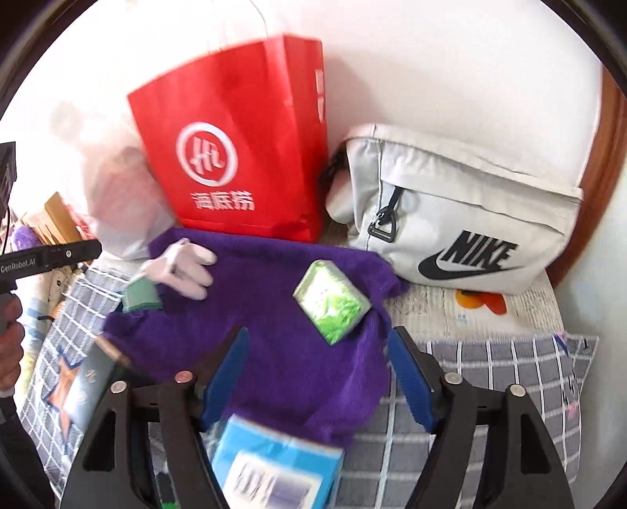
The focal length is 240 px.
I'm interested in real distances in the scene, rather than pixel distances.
From the spot at 509,304, how far is the spot at 399,389? A rough figure will do. Don't use digits. Answer: Eight inches
How far into the scene is the spot at 376,338, counting from the camera? A rough figure will do. Don't use digits. Answer: Eight inches
So how far away from us is the spot at 366,222 in this picture? A rough figure will do. Don't use digits. Answer: Eleven inches
